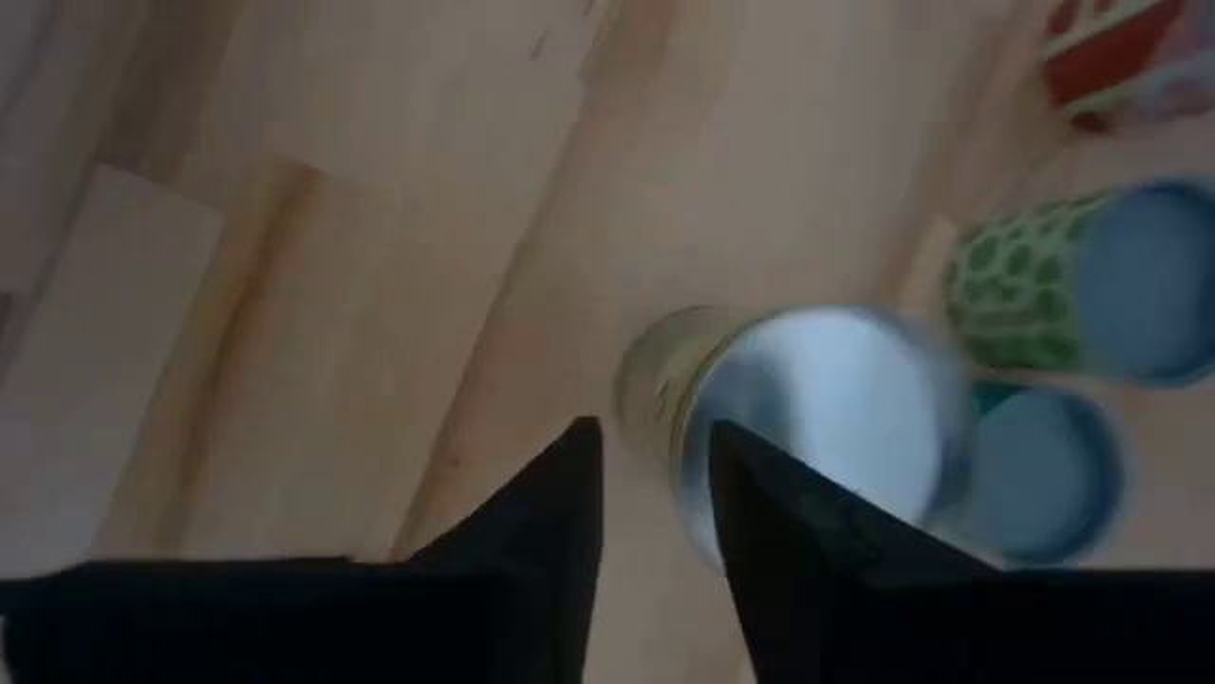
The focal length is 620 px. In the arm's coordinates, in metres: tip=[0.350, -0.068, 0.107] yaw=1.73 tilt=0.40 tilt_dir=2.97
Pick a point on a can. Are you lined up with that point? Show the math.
Can: pixel (828, 379)
Going straight down, the gripper lands at: (598, 411)
Gap right in the picture ≈ 0.040 m
Gap up in the picture ≈ 0.013 m
Picture right, in the arm's axes = (cos(yaw), sin(yaw)) = (cos(1.73), sin(1.73)) = (-0.159, 0.987)
Picture up, in the arm's axes = (-sin(yaw), cos(yaw)) = (-0.987, -0.159)
Move = gap right × picture right + gap up × picture up = 0.040 × (-0.159, 0.987) + 0.013 × (-0.987, -0.159) = (-0.019, 0.037) m
Goal = tip + move = (0.350, -0.068) + (-0.019, 0.037) = (0.331, -0.031) m
Length of the move = √((-0.019)² + 0.037²) = 0.042 m
Lined up (within 0.02 m)? 0.042 ≥ 0.02, so no
